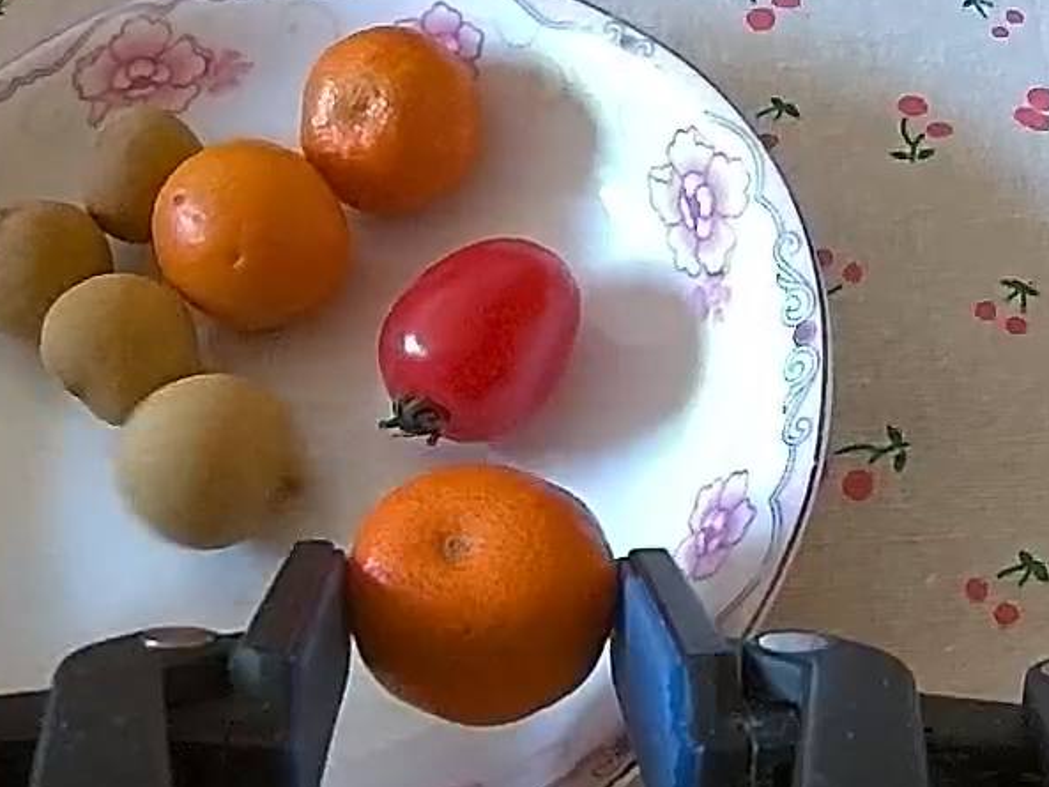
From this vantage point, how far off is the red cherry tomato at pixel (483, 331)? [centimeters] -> Approx. 20.9 cm
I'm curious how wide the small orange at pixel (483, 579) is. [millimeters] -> Approx. 29 mm
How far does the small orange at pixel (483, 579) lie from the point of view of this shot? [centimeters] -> Approx. 13.6 cm
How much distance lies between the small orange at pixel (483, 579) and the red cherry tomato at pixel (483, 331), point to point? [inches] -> Approx. 3.0 in
